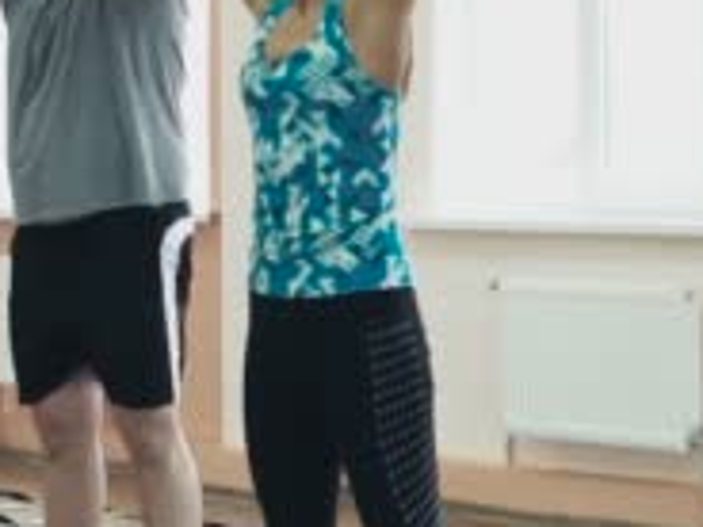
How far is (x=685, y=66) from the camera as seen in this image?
294 inches

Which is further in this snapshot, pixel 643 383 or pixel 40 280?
pixel 643 383

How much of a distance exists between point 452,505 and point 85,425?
9.29 ft

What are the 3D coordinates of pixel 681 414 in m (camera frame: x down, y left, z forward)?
(0.40, -0.87, 7.12)

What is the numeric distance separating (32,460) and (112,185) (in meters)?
4.66

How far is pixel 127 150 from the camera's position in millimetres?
4866

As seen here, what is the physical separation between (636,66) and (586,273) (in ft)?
2.02

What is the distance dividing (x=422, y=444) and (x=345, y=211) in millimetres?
317

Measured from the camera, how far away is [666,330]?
7.16m

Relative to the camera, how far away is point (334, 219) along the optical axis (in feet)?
11.3

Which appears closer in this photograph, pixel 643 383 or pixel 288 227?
pixel 288 227

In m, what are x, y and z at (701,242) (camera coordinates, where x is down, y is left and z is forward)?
(-0.06, -0.93, 7.16)

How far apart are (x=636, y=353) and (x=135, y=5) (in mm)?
2767

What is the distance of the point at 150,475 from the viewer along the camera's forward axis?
5.02 m

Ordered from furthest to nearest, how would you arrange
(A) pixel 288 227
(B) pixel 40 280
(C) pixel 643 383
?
(C) pixel 643 383 → (B) pixel 40 280 → (A) pixel 288 227

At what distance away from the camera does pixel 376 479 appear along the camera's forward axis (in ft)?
11.3

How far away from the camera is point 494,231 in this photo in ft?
25.4

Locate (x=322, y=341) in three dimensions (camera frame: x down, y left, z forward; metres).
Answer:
(0.10, 0.04, 3.46)

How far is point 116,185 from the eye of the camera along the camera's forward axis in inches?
192

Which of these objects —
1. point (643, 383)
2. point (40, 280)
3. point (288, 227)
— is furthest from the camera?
point (643, 383)

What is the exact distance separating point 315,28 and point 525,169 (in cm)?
452

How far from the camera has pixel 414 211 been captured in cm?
804
